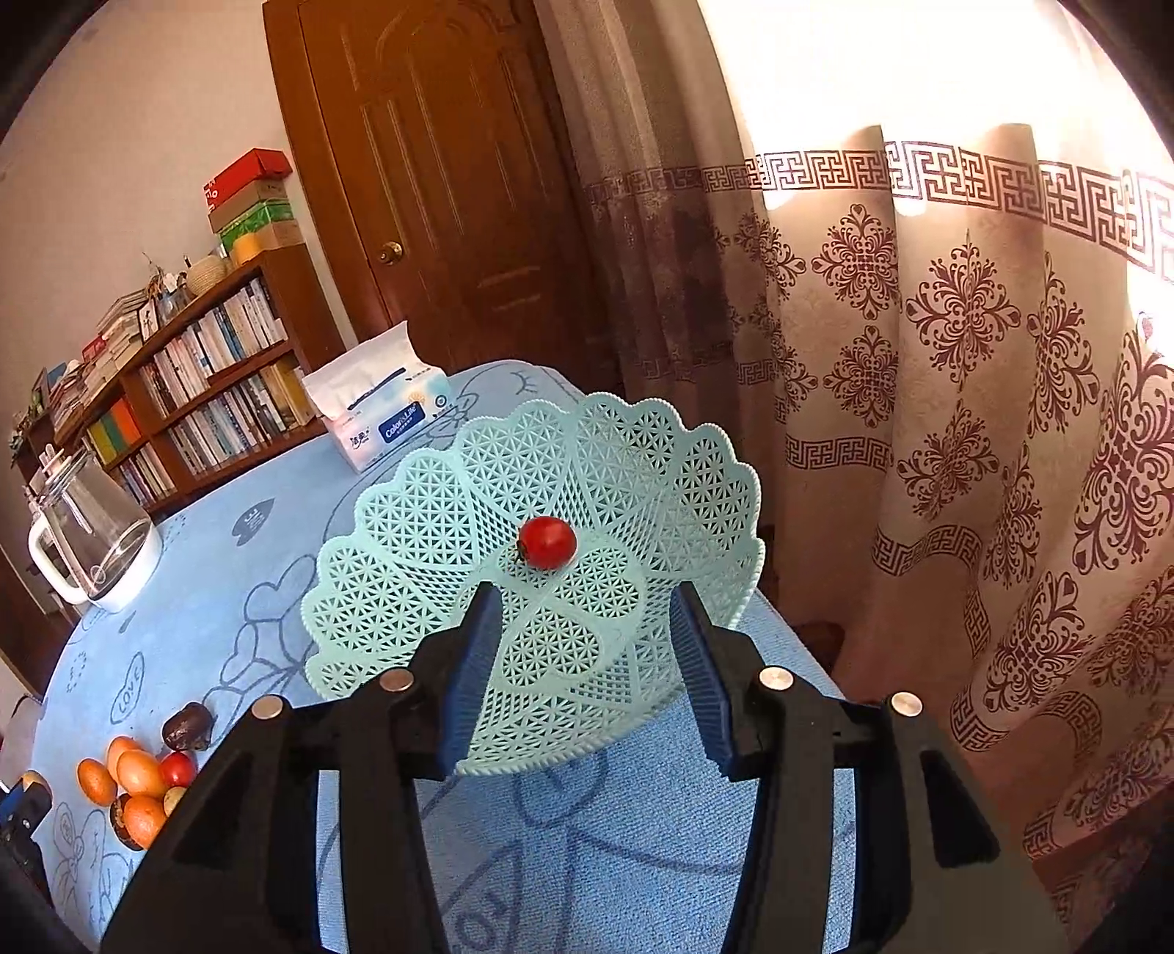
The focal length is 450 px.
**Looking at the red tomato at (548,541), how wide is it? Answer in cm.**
3.0 centimetres

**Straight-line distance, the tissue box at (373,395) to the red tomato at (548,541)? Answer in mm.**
About 284 millimetres, straight-line.

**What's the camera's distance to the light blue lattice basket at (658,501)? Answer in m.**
Its depth is about 0.239 metres.

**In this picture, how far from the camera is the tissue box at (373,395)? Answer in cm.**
Approximately 40.6 centimetres.

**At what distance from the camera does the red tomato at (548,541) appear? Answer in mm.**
228 millimetres.

